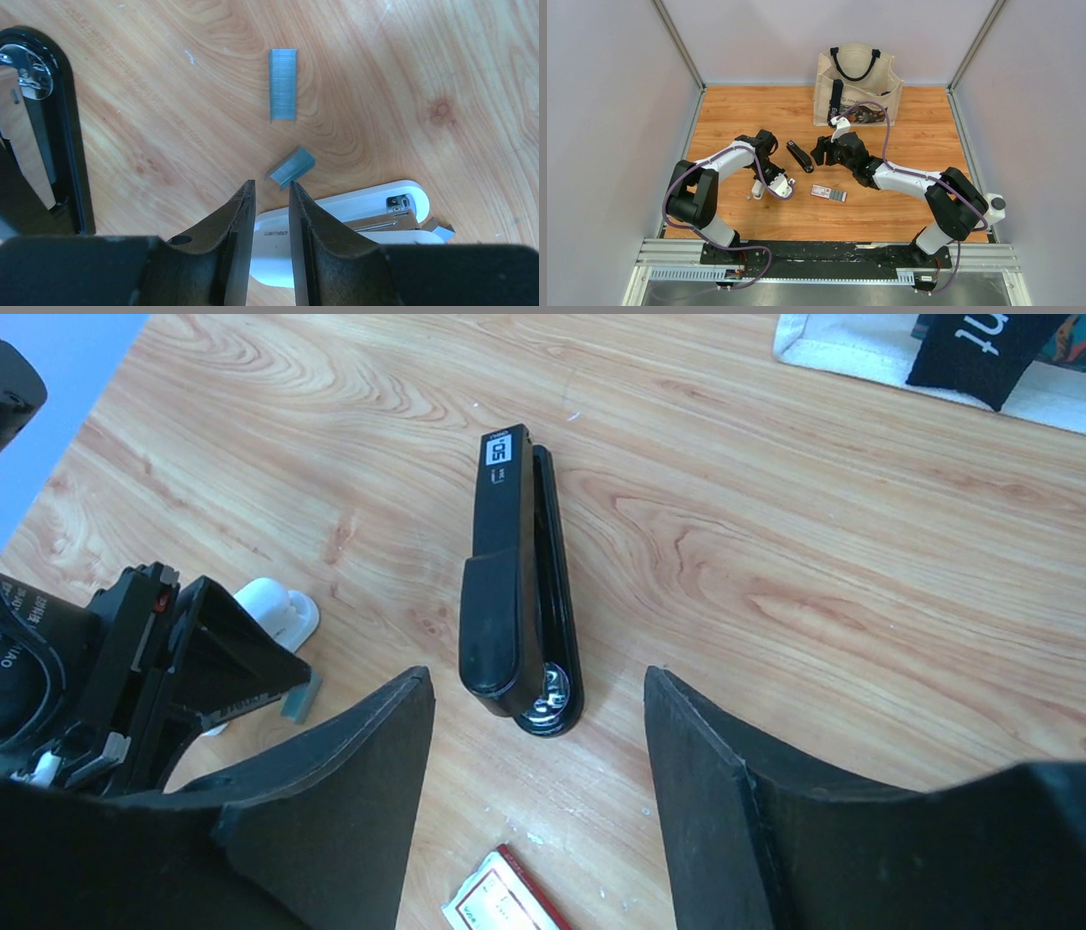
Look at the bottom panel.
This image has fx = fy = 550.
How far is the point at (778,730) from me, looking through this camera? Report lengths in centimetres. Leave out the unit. 23.1
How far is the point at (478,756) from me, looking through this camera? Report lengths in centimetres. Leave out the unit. 27.4
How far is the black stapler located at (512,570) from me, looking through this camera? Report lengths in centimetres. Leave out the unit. 22.4
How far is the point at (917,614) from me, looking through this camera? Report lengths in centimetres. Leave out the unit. 22.4
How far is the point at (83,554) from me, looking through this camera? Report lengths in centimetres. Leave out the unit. 42.5
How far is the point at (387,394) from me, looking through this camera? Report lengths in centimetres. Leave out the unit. 35.5
